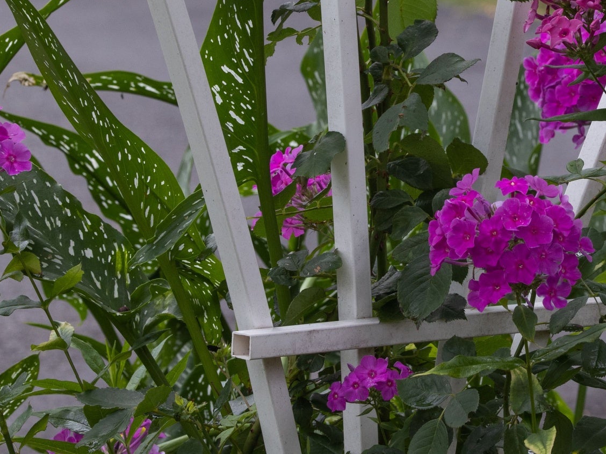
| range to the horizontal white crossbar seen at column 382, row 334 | 4.9 feet. |
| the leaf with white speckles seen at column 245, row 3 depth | 5.1 feet. |
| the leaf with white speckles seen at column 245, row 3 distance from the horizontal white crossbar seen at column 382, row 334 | 1.1 feet. |
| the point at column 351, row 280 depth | 4.9 feet. |
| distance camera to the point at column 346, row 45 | 4.7 feet. |
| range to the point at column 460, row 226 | 4.5 feet. |
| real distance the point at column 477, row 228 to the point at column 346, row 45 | 0.7 feet. |
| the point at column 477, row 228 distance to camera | 4.5 feet. |
